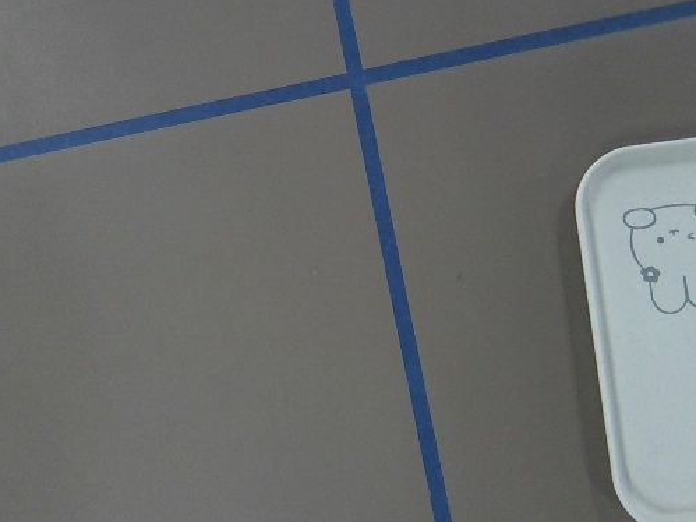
<question>Depth to the spot at (469, 258), please. I need it in centimetres. Roughly is fine. Use a full sentence.</question>
<answer>The spot at (469, 258) appears at a camera distance of 39 cm.</answer>
<question>From this vantage point, how far off is the spot at (239, 418) (centimetres)? Roughly is fine. Use a full sentence.</question>
<answer>Relative to the camera, the spot at (239, 418) sits at a depth of 40 cm.</answer>
<question>How far off is the spot at (505, 486) from whoever took this picture (centimetres)? Roughly is fine. Use a full sentence.</question>
<answer>The image puts the spot at (505, 486) at a depth of 39 cm.</answer>
